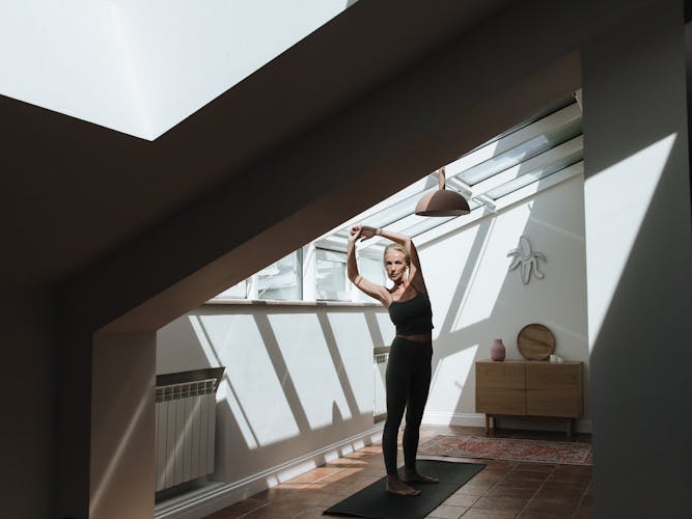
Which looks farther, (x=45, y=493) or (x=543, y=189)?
(x=543, y=189)

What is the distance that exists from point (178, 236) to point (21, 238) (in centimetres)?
60

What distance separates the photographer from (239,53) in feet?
6.74

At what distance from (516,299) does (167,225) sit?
19.4 ft

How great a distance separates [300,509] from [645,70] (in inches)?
136

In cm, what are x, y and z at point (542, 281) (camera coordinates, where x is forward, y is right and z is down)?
(798, 219, 25)

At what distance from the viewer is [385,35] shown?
2.25 meters

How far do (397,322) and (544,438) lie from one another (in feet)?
10.6

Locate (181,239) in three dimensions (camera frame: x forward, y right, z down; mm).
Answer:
(2815, -650, -80)

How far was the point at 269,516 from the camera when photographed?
4426mm

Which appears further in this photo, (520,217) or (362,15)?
(520,217)

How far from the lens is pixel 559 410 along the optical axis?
7252 mm

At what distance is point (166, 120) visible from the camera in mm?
2104

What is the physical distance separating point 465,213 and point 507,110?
237 cm

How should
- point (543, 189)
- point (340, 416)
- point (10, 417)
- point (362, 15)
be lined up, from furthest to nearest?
point (543, 189), point (340, 416), point (10, 417), point (362, 15)

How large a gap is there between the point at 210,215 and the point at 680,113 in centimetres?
170

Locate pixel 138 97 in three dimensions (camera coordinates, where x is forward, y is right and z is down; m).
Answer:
(2.14, -0.62, -0.49)

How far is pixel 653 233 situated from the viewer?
7.57ft

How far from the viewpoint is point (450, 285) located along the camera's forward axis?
8483 mm

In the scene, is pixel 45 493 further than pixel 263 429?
No

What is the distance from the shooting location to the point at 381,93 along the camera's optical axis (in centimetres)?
259

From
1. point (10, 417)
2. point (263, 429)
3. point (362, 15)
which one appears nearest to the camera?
point (362, 15)

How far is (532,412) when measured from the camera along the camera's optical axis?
7342 mm
